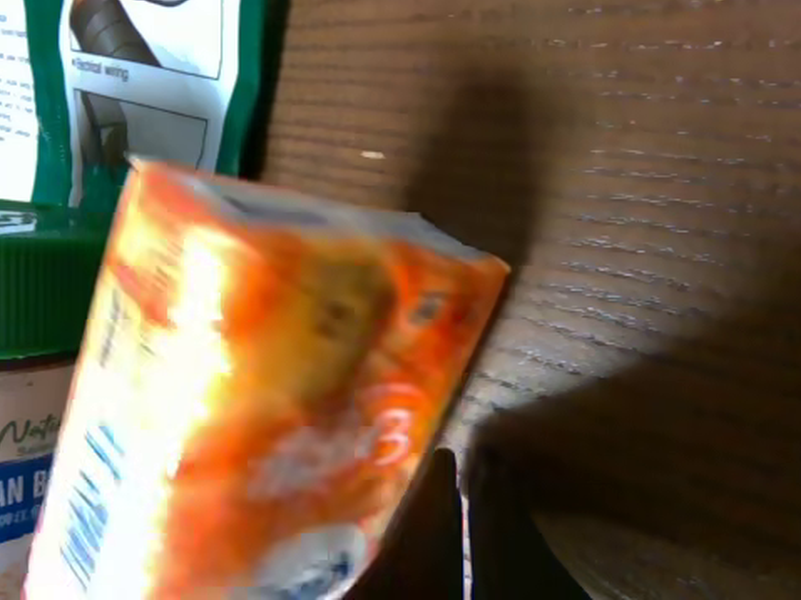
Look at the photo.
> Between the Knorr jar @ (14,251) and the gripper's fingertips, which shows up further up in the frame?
The Knorr jar @ (14,251) is further up in the frame.
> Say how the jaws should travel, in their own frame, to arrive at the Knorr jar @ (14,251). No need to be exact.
Move 8 centimeters left, 4 centimeters up and 2 centimeters forward.
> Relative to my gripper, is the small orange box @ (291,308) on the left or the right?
For the small orange box @ (291,308), it's left.
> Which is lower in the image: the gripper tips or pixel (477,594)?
Pixel (477,594) is lower in the image.
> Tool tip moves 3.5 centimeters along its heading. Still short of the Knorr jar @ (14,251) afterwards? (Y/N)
N
